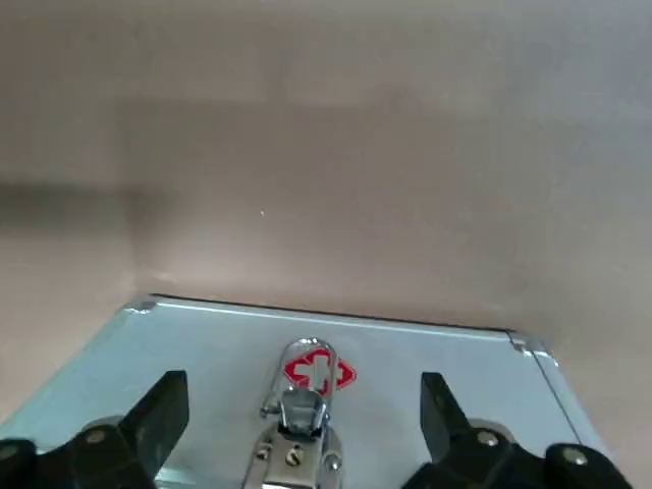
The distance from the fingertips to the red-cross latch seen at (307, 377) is three centimetres.
